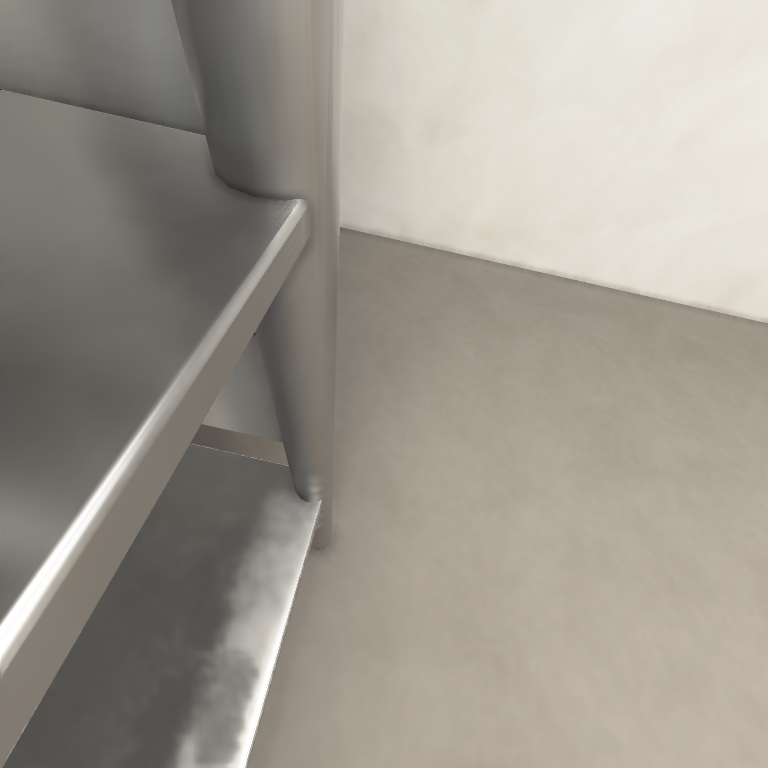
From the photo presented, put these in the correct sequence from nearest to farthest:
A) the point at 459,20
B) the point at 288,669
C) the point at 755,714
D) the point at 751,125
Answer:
the point at 288,669 → the point at 755,714 → the point at 459,20 → the point at 751,125

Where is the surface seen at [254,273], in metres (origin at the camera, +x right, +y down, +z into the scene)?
(-0.054, -0.046, 0.141)

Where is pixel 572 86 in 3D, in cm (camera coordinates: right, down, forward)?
(74.7, -117.9, 133.9)

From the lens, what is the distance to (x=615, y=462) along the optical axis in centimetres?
129.1

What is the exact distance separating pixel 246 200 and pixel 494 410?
1.309 meters

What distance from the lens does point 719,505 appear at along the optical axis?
124.2 centimetres

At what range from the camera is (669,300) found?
1.979 m

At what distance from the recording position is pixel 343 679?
0.828m

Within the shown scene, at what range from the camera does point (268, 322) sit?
24.9 cm

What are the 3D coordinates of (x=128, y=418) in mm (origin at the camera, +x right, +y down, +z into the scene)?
(-73, 10, 96)

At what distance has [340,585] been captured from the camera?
3.086 feet

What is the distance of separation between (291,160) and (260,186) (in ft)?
0.068

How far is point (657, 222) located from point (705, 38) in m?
0.674

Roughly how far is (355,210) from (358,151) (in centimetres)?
29.0

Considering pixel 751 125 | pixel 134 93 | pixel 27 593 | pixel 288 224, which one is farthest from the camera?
pixel 751 125

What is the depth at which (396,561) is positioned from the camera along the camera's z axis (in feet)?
3.261

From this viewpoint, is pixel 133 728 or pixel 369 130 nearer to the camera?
pixel 133 728

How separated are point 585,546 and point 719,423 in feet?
3.175

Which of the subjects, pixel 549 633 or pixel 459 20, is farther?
pixel 459 20

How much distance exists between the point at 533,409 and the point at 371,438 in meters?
0.687

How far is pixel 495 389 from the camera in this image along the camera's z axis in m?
1.422

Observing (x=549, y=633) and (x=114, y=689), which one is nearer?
(x=114, y=689)

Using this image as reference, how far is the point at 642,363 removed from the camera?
1637mm
